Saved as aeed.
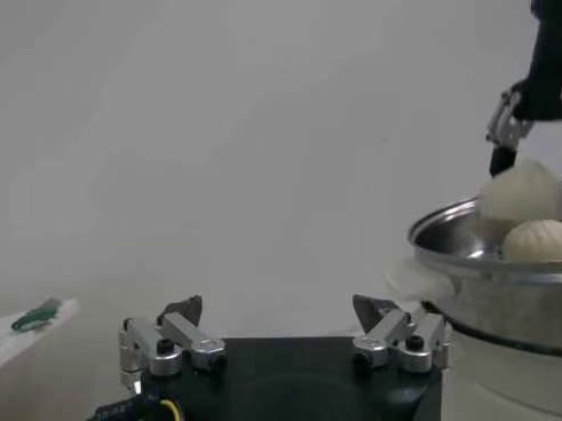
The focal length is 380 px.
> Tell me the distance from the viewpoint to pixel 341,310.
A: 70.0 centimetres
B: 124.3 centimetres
A
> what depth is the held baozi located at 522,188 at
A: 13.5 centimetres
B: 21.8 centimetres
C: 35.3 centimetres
C
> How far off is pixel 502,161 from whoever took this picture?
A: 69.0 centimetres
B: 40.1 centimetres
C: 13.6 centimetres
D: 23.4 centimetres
B
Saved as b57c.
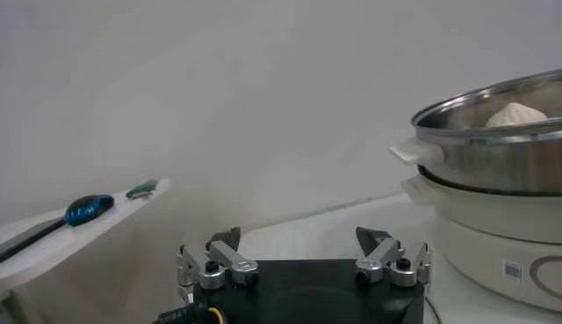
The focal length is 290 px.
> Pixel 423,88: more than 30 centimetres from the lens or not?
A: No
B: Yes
B
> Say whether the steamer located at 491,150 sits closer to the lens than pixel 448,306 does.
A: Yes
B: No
A
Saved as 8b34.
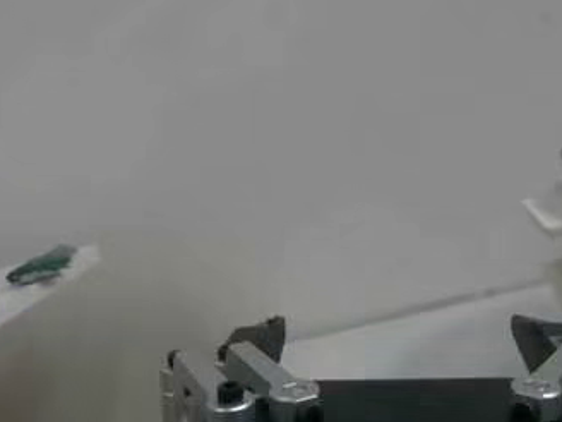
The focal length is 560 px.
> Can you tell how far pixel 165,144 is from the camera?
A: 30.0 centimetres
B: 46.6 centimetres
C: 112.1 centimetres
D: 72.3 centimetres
D
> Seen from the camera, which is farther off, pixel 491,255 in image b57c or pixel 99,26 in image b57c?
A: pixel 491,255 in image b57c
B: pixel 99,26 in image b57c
B
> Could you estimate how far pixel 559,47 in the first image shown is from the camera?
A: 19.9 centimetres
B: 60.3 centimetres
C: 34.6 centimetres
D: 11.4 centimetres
C
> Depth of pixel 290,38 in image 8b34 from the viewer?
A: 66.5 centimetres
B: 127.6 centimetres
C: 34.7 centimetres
A
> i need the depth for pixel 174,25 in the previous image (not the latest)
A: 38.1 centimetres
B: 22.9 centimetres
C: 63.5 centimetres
C
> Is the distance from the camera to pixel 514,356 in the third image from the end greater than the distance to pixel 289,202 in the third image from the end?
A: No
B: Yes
A
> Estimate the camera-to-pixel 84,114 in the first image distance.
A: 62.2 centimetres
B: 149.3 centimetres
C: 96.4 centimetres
A
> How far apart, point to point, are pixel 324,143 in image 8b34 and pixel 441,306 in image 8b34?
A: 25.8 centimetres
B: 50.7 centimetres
A
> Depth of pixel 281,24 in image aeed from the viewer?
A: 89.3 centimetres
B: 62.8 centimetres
B
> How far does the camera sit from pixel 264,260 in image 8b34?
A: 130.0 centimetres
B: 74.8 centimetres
B
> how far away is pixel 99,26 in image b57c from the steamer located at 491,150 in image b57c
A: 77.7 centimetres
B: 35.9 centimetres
A
